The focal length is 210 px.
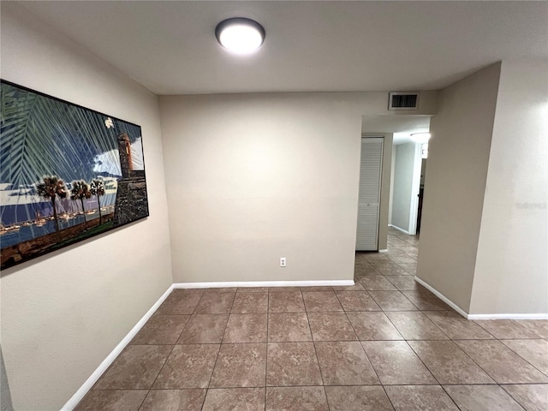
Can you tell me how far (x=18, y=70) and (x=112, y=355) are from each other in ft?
6.78

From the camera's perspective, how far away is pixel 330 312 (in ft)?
7.73

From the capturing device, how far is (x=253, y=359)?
1756mm

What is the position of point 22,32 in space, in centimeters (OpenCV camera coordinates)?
(-138, -96, 117)

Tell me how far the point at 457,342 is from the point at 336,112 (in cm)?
262

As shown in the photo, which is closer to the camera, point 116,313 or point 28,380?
point 28,380

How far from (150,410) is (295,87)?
9.92 feet

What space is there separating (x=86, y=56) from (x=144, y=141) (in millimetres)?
811

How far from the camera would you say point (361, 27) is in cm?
138

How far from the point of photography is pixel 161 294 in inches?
102

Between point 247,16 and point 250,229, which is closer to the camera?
point 247,16

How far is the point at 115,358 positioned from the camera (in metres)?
1.79

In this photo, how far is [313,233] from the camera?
2812 millimetres

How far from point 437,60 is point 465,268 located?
2.02 meters

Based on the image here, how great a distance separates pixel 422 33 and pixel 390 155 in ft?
8.63

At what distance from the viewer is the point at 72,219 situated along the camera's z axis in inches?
55.2

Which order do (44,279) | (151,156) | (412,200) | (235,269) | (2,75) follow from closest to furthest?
(2,75) < (44,279) < (151,156) < (235,269) < (412,200)

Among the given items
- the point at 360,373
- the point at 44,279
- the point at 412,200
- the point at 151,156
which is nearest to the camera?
the point at 44,279

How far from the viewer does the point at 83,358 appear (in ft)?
4.93

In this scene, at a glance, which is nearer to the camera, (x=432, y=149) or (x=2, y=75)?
(x=2, y=75)

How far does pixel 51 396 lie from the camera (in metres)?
1.28

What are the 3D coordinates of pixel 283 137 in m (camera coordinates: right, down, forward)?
(0.12, -0.84, 2.62)

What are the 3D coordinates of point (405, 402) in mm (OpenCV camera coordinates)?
(875, 1308, 1414)
